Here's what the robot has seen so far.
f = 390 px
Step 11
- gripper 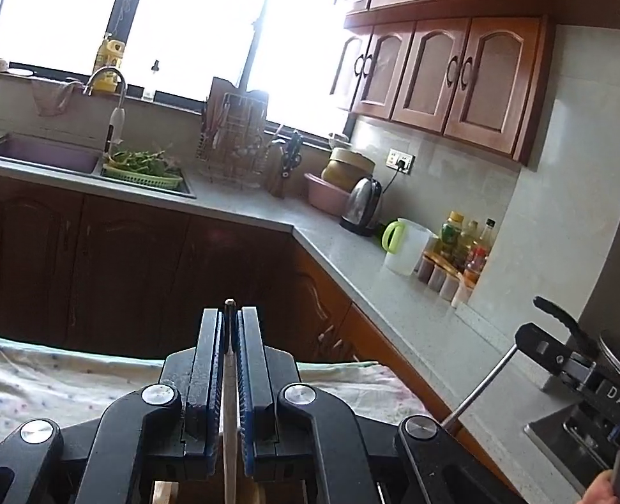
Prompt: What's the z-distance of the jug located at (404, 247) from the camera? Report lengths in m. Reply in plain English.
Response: Close to 1.25 meters.

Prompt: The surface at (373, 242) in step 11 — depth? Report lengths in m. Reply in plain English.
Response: It's roughly 1.57 meters from the lens.

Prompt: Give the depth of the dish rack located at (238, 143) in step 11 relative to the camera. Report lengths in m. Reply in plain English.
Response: The depth is 1.56 meters.

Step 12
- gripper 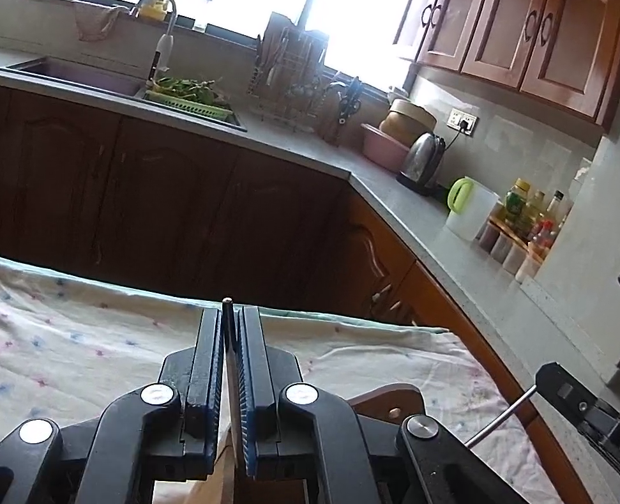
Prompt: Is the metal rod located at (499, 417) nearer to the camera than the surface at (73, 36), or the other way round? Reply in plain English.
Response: The metal rod located at (499, 417), it seems.

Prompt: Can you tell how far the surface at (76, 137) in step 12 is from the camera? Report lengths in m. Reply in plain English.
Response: The camera is 0.93 meters from the surface at (76, 137) in step 12.

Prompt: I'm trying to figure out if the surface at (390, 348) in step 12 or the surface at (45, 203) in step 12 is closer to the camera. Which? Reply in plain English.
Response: The surface at (390, 348) in step 12 is nearer the lens.

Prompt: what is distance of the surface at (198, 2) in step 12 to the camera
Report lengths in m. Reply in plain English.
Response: The surface at (198, 2) in step 12 sits about 1.40 meters away.

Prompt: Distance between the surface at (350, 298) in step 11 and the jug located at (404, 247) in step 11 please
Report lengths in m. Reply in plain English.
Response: Straight line: 0.32 meters.

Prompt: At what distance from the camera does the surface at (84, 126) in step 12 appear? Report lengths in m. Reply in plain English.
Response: About 0.93 meters.

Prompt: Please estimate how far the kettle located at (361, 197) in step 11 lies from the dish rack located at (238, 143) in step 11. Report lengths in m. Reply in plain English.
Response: approx 0.55 meters

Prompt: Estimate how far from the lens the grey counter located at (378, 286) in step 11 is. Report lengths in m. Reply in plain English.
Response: The grey counter located at (378, 286) in step 11 sits about 1.11 meters away.

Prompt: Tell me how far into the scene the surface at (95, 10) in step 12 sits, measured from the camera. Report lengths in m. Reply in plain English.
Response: The surface at (95, 10) in step 12 sits about 1.15 meters away.

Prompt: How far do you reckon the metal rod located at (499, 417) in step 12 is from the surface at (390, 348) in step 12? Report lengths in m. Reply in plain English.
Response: My estimate is 0.35 meters.

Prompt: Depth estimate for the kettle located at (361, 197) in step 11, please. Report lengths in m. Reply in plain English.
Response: It's 1.56 meters away.

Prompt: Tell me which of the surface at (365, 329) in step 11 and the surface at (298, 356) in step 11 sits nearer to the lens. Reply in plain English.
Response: The surface at (365, 329) in step 11 sits closer.

